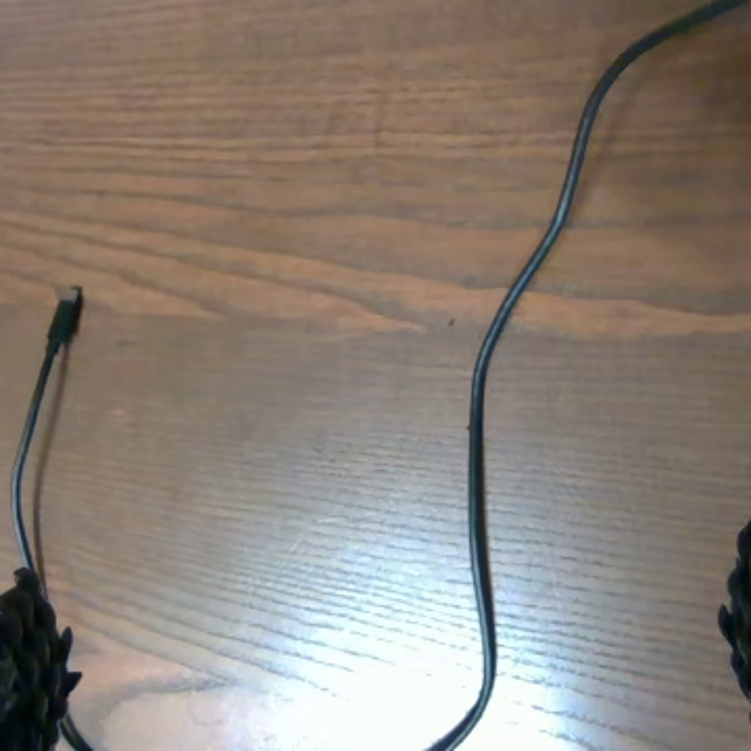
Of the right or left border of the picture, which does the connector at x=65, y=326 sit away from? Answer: Right
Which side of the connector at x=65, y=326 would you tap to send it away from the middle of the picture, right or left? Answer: Right
